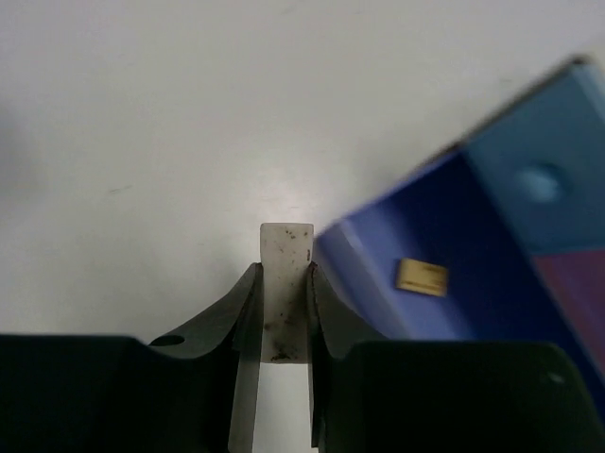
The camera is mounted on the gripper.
pixel x=437, y=45 distance to camera: 0.313 meters
range pixel x=244, y=101 to pixel x=335, y=172: 0.087 meters
dist pixel x=386, y=61 to pixel x=85, y=237: 0.264 meters
pixel x=235, y=93 range from camera: 0.278 meters
depth to pixel x=85, y=237: 0.245 meters
